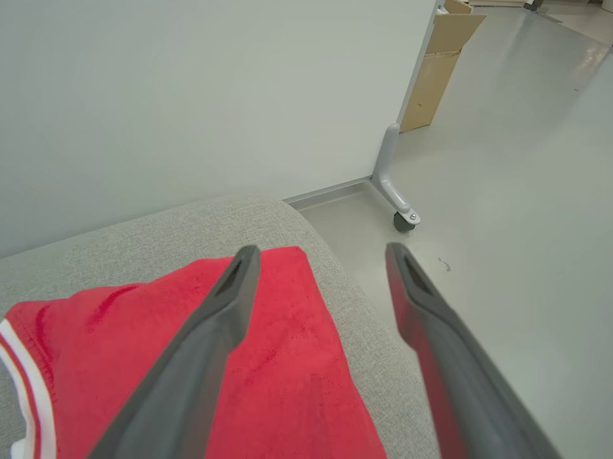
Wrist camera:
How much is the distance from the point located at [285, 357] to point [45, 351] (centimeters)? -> 16.0
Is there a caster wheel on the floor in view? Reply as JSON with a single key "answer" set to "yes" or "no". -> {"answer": "yes"}
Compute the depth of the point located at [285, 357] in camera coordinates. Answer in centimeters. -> 25.2
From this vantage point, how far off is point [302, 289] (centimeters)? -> 29.6
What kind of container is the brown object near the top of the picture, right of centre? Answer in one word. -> Box
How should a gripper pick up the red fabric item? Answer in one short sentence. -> Pinch a raised fold or edge of the fabric gently and lift it slowly.
